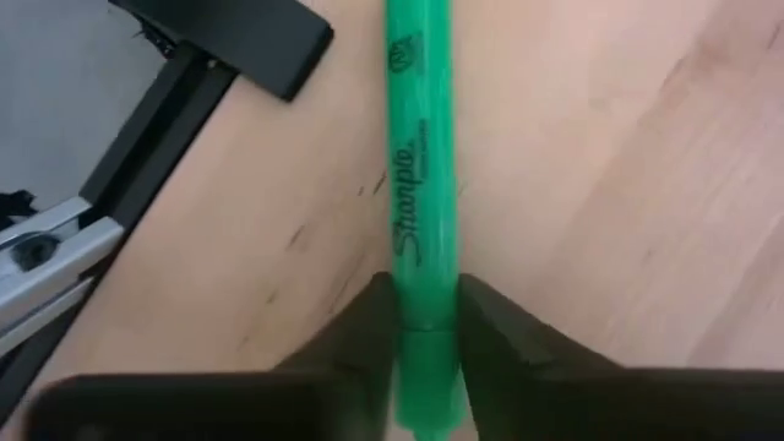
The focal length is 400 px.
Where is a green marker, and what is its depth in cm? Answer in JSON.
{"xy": [423, 216], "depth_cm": 8.5}
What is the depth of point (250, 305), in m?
0.096
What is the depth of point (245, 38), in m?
0.092
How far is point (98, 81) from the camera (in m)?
0.096
